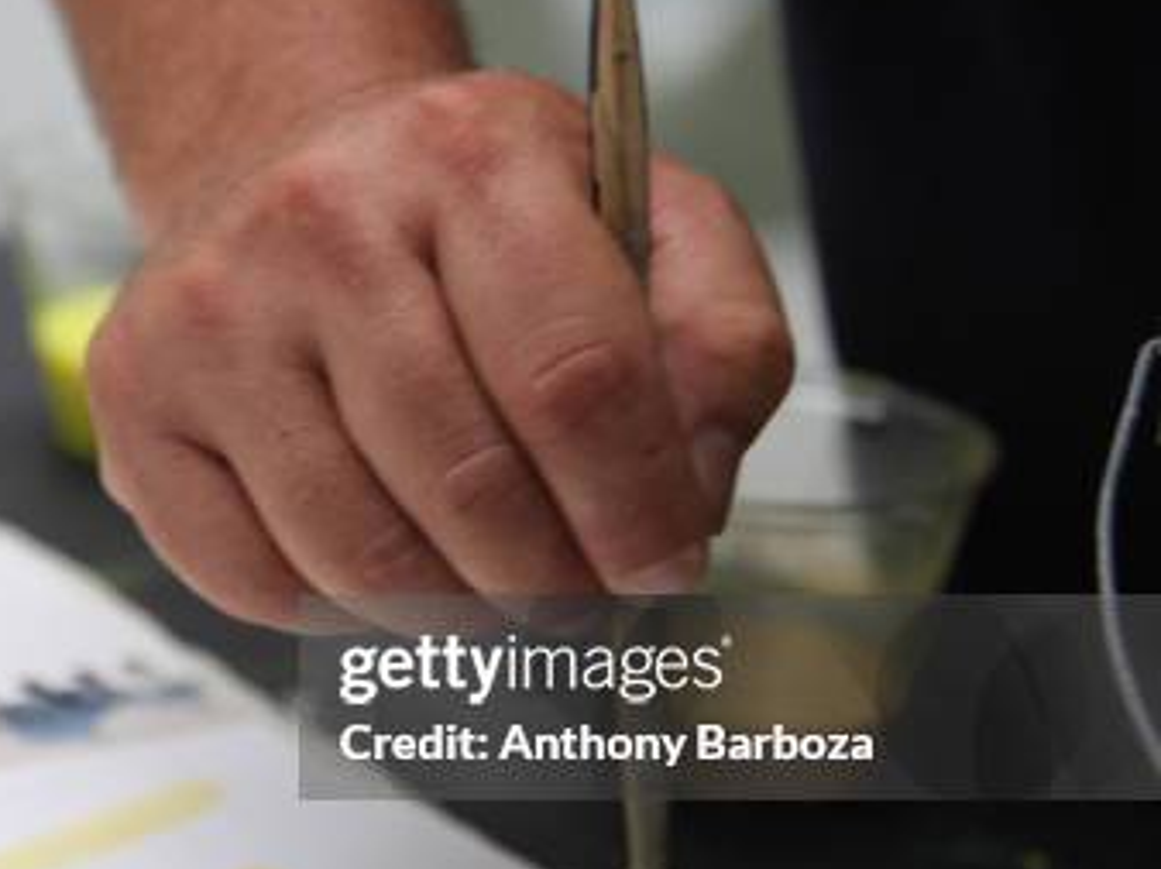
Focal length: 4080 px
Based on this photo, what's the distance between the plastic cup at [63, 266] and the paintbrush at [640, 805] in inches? 17.1 inches
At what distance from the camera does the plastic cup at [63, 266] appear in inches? 41.3 inches
